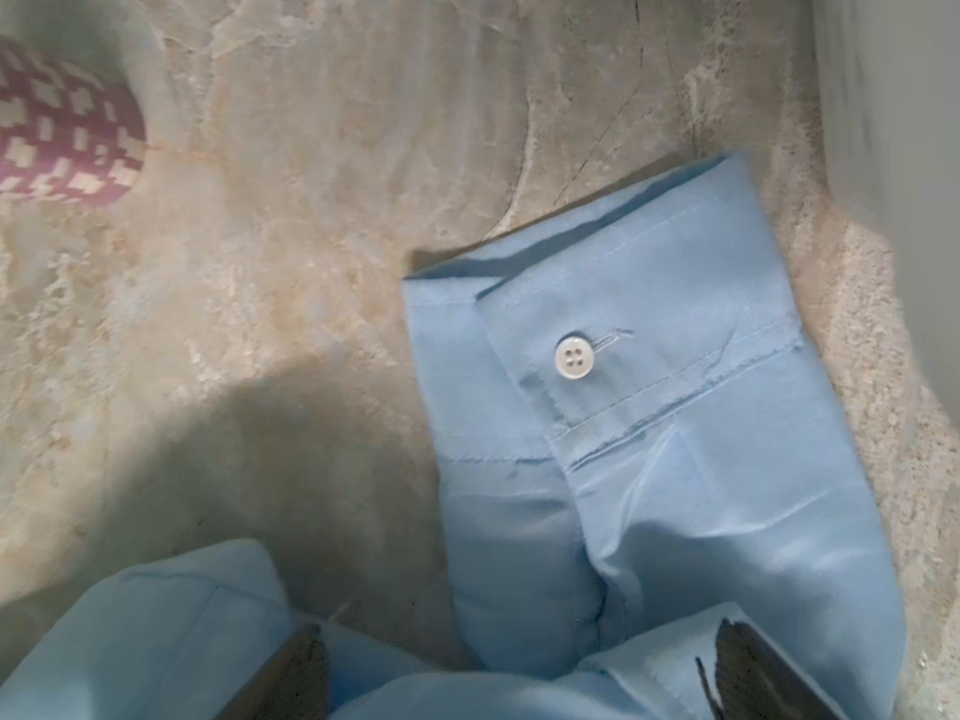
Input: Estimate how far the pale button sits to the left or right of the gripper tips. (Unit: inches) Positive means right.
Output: 0.7
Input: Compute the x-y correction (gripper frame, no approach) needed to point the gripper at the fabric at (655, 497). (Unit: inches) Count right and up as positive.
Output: [1.6, -0.8]
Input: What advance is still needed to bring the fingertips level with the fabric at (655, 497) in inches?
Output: 2.4
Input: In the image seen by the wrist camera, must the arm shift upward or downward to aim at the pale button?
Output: up
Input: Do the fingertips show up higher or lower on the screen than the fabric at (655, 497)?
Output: lower
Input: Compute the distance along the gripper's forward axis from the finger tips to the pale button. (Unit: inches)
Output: 2.9
